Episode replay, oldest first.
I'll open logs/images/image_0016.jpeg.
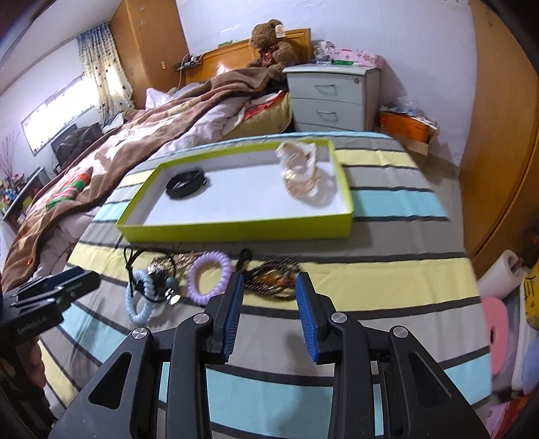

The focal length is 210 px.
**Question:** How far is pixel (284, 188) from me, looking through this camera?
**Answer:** approx. 248 millimetres

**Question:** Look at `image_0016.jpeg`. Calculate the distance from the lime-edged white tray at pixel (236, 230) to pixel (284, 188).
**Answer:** approx. 91 millimetres

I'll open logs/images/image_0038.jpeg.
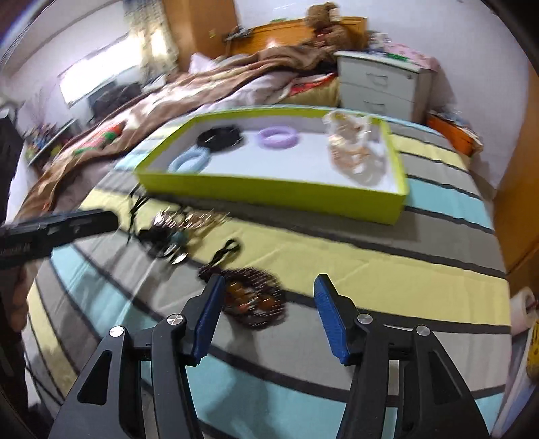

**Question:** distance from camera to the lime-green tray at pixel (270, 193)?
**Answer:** approx. 161 millimetres

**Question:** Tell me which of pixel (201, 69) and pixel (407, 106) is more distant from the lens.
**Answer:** pixel (201, 69)

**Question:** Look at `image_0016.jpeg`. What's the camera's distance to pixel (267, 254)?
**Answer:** approx. 190 millimetres

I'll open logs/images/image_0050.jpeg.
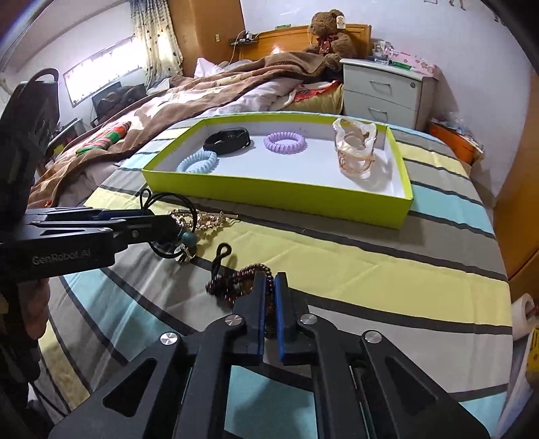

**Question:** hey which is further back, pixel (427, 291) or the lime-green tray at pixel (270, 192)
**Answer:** the lime-green tray at pixel (270, 192)

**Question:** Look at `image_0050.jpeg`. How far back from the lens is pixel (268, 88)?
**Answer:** approx. 675 millimetres

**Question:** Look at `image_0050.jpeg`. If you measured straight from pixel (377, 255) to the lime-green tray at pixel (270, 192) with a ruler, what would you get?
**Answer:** approx. 96 millimetres

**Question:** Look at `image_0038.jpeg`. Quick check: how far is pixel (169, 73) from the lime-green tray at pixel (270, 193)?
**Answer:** approx. 2749 millimetres

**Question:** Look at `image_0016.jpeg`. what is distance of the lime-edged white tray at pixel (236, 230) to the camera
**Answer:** approx. 190 millimetres

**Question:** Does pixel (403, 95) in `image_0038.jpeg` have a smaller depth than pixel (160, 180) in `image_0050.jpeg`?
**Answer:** no

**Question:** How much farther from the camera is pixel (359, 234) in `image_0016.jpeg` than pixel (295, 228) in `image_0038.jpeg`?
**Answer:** 30 millimetres

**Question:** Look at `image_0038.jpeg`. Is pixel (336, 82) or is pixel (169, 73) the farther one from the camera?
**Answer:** pixel (169, 73)

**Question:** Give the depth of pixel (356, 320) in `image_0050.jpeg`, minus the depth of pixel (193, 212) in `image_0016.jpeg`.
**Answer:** -138 millimetres

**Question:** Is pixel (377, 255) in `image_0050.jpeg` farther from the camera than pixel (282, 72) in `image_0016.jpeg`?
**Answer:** no

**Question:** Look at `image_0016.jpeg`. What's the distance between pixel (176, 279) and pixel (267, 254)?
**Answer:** approx. 89 millimetres

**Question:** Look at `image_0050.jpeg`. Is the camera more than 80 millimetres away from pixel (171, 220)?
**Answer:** yes

